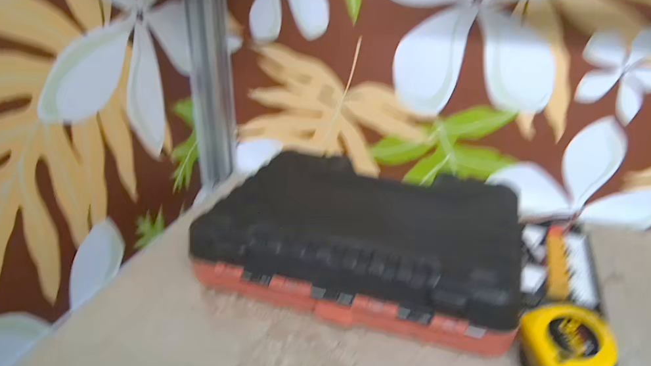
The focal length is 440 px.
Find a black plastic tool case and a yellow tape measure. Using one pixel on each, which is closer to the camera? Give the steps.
Black plastic tool case: at (419, 246), depth ≈ 34.3 cm
Yellow tape measure: at (567, 340), depth ≈ 30.6 cm
Comparison: 30.6 < 34.3
Closer: yellow tape measure
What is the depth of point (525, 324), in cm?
32.5
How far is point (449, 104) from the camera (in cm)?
54.3
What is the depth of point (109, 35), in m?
0.419
